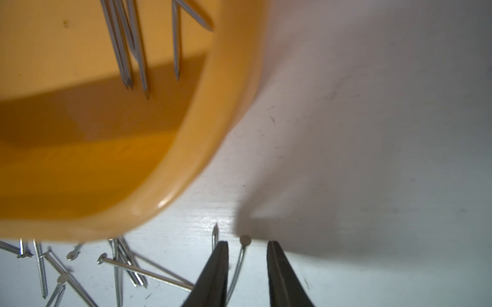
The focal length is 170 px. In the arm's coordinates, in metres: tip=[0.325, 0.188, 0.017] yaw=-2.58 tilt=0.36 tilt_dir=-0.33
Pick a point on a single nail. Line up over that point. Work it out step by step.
Single nail: at (244, 240)
Where the gripper would land: (250, 240)
Offset right in the picture ~ -0.003 m
Offset up in the picture ~ -0.001 m
Picture right, in the arm's axes = (cos(yaw), sin(yaw)) = (cos(-2.58), sin(-2.58)) = (-0.846, -0.533)
Picture up, in the arm's axes = (-sin(yaw), cos(yaw)) = (0.533, -0.846)
Move = offset right * picture right + offset up * picture up = -0.003 * (-0.846, -0.533) + (-0.001) * (0.533, -0.846) = (0.002, 0.002) m
Goal = tip + move = (0.325, 0.188) + (0.002, 0.002) = (0.327, 0.190) m
Length of the move = sqrt(0.002**2 + 0.002**2) = 0.003 m
Lined up to begin with (within 0.02 m)? 0.003 < 0.02, so yes
